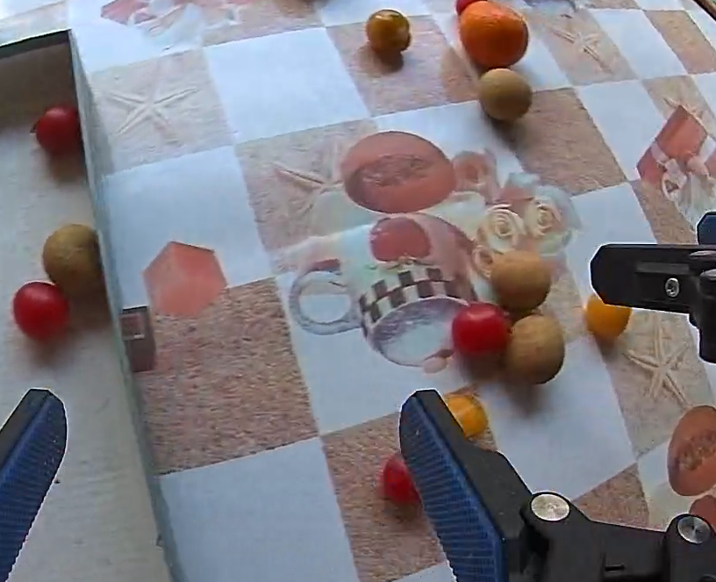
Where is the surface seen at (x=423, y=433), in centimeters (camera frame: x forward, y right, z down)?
(10.6, 1.4, 2.8)

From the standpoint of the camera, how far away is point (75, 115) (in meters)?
0.193

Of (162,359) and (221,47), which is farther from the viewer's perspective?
(221,47)

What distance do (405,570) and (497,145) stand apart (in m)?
0.191

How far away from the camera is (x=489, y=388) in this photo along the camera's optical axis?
0.211 m

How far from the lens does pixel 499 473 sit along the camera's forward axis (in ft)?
0.294

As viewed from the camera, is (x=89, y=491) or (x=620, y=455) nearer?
(x=89, y=491)

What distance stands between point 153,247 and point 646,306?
179 mm

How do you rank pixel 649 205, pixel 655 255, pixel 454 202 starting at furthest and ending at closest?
pixel 649 205 > pixel 454 202 > pixel 655 255

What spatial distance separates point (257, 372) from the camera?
0.195m

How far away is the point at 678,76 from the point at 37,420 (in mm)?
406

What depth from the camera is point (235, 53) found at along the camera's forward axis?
24.3 centimetres

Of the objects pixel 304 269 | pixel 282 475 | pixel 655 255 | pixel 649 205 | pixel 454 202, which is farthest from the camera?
pixel 649 205

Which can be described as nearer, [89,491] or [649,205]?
[89,491]

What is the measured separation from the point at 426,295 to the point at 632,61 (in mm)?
234

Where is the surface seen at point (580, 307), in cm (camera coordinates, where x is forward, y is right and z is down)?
(23.2, 10.2, 0.9)

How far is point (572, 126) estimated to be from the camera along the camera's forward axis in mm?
269

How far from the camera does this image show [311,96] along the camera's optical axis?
241 millimetres

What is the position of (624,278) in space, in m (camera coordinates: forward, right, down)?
(0.155, 0.084, -0.002)

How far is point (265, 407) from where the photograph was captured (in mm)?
192

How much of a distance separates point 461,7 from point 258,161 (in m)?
0.153

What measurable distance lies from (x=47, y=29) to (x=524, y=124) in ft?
0.842

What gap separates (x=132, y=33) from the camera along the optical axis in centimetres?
23.6
